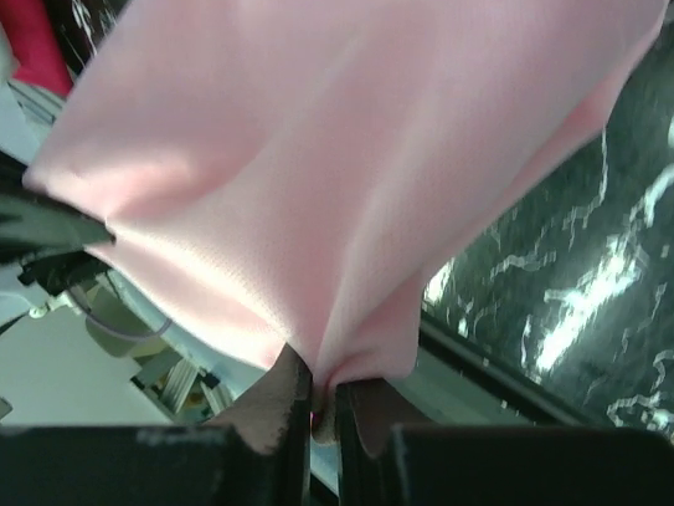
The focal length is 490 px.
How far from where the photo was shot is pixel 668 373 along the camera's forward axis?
230 millimetres

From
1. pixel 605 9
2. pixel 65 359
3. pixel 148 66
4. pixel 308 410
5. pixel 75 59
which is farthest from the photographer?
pixel 65 359

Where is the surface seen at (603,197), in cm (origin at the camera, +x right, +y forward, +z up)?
(10.9, 20.0, 2.3)

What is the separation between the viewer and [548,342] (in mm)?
271

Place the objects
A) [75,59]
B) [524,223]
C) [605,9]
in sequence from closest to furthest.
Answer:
[605,9] < [524,223] < [75,59]

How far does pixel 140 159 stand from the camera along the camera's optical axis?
0.617ft

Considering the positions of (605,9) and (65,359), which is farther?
(65,359)

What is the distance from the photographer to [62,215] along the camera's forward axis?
208mm

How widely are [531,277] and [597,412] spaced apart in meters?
0.098

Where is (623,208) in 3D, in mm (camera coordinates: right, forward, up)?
(116, 197, 18)

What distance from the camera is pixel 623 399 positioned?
0.258 meters

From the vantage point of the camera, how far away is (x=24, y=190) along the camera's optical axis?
0.200m

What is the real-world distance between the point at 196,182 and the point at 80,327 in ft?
8.178

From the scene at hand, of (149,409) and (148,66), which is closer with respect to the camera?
(148,66)

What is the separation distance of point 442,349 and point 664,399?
5.46 inches

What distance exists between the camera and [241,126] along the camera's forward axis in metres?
0.182

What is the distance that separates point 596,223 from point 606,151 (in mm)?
34

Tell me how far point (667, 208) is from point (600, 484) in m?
0.192

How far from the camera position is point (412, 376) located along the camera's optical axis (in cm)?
39.1

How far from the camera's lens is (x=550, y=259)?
23.6cm

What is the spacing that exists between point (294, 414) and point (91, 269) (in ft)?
1.393

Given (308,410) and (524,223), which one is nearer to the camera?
(308,410)

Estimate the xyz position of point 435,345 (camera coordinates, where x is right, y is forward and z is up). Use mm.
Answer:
(70, 349, -66)
